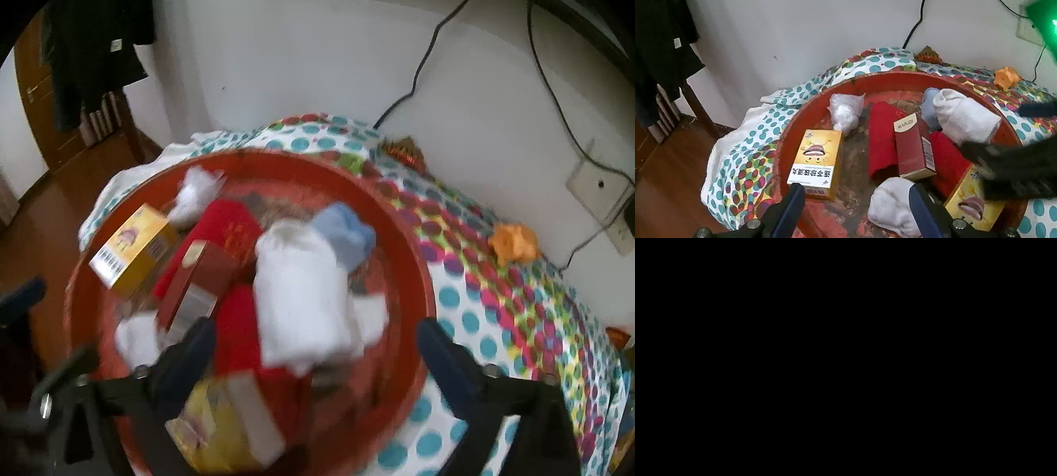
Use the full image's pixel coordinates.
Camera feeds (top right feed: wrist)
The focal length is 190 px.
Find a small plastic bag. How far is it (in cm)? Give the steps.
Pixel: (846, 112)
Endpoints: (830, 113), (860, 115)
Size in the image = √((860 - 830)² + (115 - 113)²) = 30 px
Real size ≈ 4.3 cm
Depth = focal length · real size / size in the image = 190 · 4.3 / 30 = 27.2 cm
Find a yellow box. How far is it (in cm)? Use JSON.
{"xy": [816, 162], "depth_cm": 21.3}
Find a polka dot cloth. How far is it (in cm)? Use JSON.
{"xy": [742, 156], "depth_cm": 41.4}
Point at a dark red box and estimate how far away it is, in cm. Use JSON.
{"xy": [912, 149], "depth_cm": 17.5}
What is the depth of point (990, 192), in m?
0.124
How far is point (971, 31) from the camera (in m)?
0.342
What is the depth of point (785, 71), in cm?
64.1
